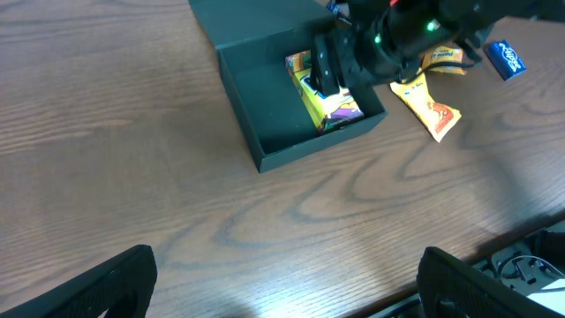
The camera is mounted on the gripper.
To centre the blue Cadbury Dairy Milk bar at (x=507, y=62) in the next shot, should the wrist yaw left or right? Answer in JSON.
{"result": "right"}

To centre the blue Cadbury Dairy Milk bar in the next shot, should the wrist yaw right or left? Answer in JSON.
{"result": "right"}

